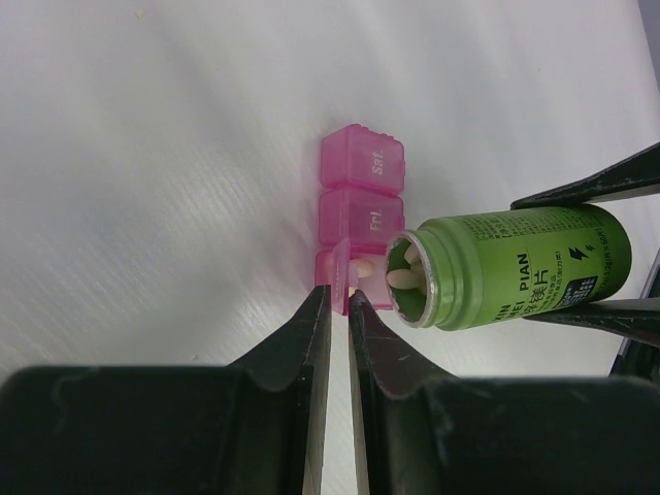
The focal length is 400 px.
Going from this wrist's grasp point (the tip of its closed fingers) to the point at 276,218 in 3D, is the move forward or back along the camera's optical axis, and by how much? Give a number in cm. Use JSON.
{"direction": "forward", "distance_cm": 3.4}

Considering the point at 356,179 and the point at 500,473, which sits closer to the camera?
the point at 500,473

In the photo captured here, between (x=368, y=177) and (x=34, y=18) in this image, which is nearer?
(x=34, y=18)

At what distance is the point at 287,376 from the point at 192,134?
12.3 cm

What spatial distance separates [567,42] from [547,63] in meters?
0.052

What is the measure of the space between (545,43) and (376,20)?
0.671 ft

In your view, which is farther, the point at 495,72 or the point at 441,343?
the point at 495,72

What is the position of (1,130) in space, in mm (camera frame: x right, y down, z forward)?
(-105, -37, 126)

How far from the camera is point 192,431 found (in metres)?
0.031

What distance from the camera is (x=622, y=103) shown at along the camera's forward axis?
451 millimetres

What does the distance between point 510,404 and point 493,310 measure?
0.136 m

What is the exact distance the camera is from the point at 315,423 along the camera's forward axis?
0.298 ft

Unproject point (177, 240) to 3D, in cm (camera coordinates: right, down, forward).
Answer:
(-6.2, -0.3, 15.7)

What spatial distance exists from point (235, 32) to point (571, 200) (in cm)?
17.0

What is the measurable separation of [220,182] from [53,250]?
0.211 feet

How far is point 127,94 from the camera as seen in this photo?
148 mm

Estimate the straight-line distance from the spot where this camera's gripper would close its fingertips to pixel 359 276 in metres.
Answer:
0.035

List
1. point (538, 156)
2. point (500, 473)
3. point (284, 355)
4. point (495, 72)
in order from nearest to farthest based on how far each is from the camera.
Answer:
point (500, 473)
point (284, 355)
point (495, 72)
point (538, 156)

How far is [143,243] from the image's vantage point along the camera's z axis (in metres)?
0.150

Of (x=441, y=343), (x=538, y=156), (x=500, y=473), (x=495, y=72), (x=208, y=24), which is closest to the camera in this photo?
(x=500, y=473)

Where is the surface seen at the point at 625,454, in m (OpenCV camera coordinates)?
(0.022, 0.015, 0.030)

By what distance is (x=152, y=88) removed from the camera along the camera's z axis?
0.502 feet

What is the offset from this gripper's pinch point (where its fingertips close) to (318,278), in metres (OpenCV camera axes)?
(-0.009, -0.005, 0.041)

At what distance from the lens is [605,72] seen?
425mm

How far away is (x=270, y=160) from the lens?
0.183 m

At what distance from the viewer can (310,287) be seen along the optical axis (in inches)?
7.61

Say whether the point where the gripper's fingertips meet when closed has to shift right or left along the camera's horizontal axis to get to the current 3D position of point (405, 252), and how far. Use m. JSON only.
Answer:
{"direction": "right", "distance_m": 0.029}
